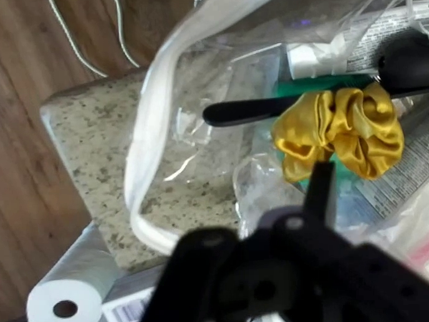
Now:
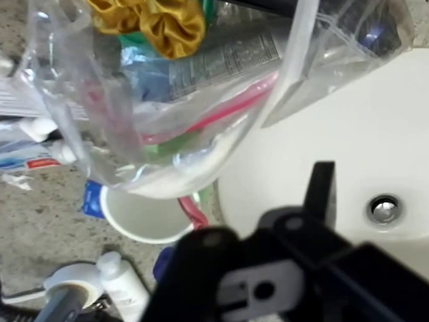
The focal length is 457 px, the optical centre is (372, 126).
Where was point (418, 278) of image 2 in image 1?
on the gripper
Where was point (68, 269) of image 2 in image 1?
out of view
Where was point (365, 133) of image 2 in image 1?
out of view
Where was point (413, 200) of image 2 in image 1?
out of view
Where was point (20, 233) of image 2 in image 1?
out of view
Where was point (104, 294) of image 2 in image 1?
out of view
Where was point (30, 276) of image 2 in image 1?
out of view
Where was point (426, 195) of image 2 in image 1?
out of view
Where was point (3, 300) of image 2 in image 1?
out of view
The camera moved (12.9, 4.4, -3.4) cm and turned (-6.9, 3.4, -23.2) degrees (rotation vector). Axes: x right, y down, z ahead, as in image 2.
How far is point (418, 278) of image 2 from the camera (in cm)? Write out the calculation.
Match in image 1: it moves with the camera, so can't triangulate
Estimated depth ≈ 8.9 cm
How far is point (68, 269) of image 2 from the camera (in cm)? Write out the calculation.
Match in image 1: out of view, so can't triangulate
Estimated depth ≈ 47.6 cm
